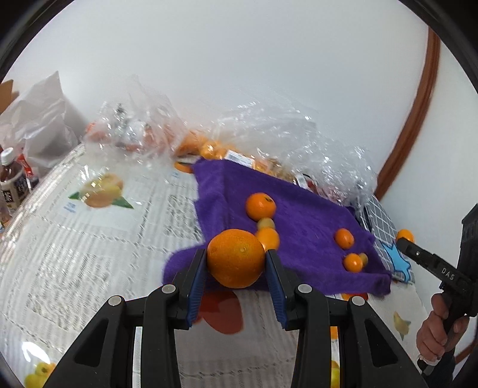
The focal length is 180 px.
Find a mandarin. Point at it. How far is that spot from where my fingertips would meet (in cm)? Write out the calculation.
Where the fingertips would meet: pixel (236, 254), depth ≈ 13.1 cm
Mandarin: pixel (260, 206), depth ≈ 24.9 cm
Forward = object depth - fingertip depth = 24.9 - 13.1 = 11.8 cm
Right of the fingertips ≈ 3.3 cm
Down from the fingertips ≈ -3.5 cm
Total distance = √(forward² + right² + down²) = √(11.8² + 3.3² + (-3.5)²) = 12.7 cm
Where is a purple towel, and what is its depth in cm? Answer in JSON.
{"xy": [305, 227], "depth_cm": 31.1}
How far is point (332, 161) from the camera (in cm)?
42.3
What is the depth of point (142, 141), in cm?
24.9
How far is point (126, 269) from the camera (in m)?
0.136
